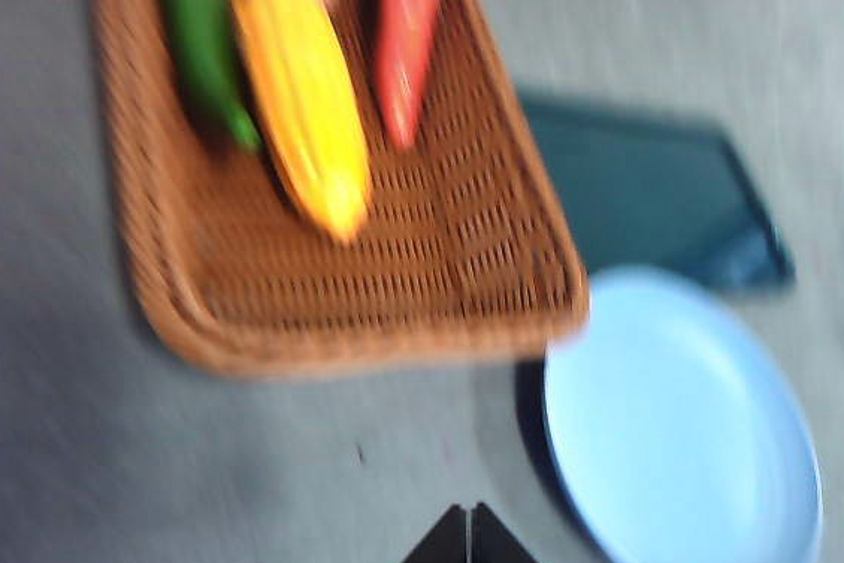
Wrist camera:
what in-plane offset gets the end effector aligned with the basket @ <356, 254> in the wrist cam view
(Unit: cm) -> 5.7 centimetres left, 0.2 centimetres up.
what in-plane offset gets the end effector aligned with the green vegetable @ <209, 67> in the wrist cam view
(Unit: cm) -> 11.9 centimetres left, 8.7 centimetres up.
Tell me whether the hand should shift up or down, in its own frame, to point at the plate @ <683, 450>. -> Down.
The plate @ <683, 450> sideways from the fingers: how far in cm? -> 12.7 centimetres right.
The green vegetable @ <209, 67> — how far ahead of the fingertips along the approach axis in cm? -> ~23.1 centimetres.
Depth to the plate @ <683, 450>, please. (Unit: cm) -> ~40.8 centimetres.
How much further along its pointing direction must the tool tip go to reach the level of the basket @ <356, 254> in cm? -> ~22.8 centimetres.
